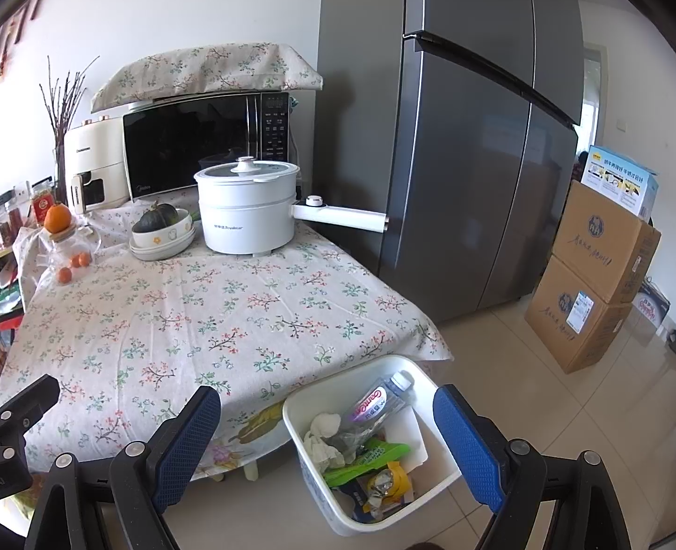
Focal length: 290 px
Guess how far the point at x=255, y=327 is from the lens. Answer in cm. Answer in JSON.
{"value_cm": 41.5}

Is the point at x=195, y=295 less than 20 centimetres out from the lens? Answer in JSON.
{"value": false}

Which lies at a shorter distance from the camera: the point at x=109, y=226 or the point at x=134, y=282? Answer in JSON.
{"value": "point at x=134, y=282"}

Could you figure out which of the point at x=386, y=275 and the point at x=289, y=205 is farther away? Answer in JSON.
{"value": "point at x=386, y=275"}

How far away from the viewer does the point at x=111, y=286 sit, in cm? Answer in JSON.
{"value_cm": 48.1}

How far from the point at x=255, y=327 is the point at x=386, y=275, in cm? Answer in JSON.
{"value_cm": 39.7}

